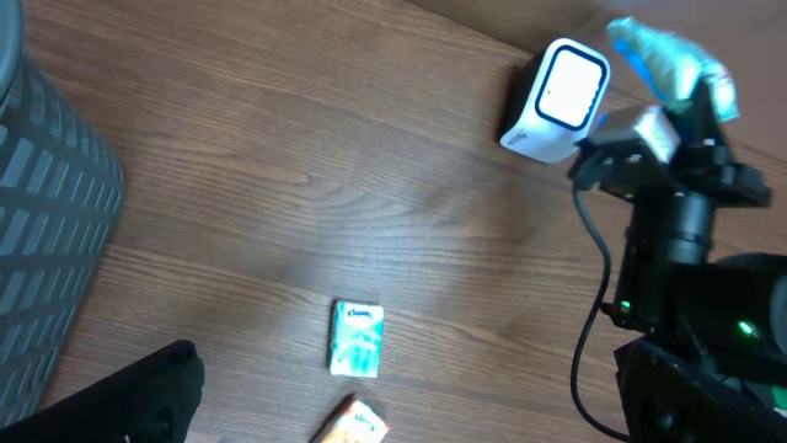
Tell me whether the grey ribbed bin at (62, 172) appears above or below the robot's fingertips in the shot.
Above
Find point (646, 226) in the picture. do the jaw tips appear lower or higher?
Lower
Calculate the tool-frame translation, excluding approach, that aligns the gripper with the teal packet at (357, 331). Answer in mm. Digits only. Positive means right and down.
(-40, 214)
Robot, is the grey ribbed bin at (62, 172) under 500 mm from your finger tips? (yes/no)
Yes
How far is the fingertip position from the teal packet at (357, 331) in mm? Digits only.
335
